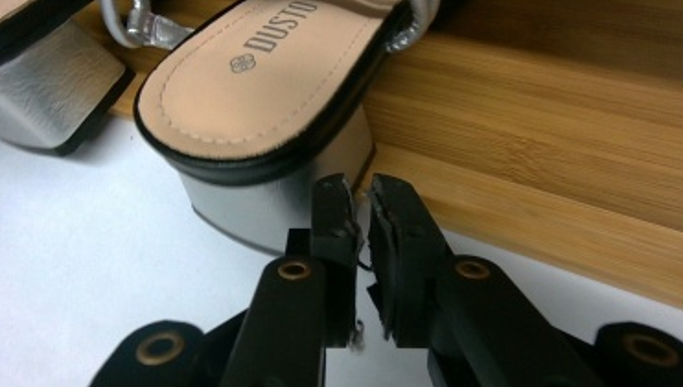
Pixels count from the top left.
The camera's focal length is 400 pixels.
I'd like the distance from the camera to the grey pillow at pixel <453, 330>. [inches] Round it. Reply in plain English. I can't spot any grey pillow.
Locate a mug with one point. This photo doesn't show any mug.
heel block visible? yes
